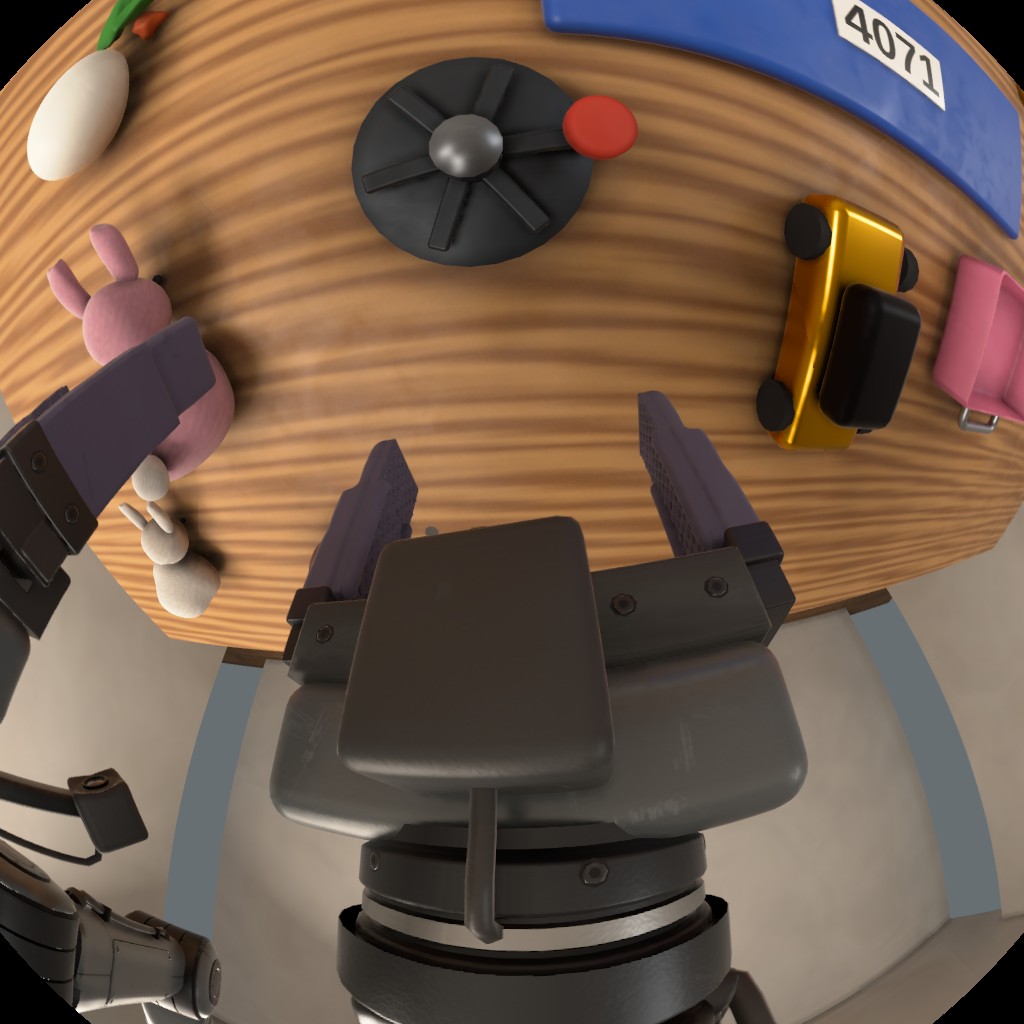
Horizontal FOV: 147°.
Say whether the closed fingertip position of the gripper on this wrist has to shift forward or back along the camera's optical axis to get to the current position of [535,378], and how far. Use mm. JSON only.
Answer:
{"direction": "forward", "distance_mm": 77}

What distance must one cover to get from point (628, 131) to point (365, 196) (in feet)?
0.380

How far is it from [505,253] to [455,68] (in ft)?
0.322

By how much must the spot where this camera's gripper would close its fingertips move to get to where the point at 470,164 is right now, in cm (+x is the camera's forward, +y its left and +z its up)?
(-4.9, 1.8, 10.0)

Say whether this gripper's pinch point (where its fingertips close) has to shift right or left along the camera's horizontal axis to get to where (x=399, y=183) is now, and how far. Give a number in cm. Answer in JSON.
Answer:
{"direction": "left", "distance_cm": 5.1}

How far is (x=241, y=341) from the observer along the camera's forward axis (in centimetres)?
20.0

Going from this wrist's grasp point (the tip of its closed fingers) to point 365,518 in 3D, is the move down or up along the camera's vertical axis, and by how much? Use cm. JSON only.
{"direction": "down", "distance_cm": 2.9}

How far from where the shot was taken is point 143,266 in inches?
5.84

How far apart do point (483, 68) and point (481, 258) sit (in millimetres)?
97

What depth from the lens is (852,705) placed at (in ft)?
4.783

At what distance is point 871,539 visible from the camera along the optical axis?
354 mm

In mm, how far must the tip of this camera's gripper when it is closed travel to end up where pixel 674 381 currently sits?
141

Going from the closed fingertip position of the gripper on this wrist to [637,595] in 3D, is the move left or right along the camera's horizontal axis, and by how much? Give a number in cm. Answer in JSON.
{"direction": "right", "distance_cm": 1.9}

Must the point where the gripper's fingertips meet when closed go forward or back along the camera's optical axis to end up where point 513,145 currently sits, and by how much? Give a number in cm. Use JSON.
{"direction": "back", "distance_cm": 4.0}

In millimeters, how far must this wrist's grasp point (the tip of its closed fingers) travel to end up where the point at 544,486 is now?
134

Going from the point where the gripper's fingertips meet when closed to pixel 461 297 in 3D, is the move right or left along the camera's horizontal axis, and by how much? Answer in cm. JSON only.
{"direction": "left", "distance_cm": 3.1}

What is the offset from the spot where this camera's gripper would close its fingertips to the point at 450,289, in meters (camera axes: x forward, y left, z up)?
(0.039, 0.037, 0.095)

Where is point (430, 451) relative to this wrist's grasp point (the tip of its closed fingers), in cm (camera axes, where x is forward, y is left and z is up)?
(10.9, 5.8, 1.4)

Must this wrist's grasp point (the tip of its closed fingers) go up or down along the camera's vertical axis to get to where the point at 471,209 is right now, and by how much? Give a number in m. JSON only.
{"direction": "up", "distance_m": 0.106}

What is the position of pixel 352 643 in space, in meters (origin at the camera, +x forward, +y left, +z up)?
(0.073, 0.032, -0.027)
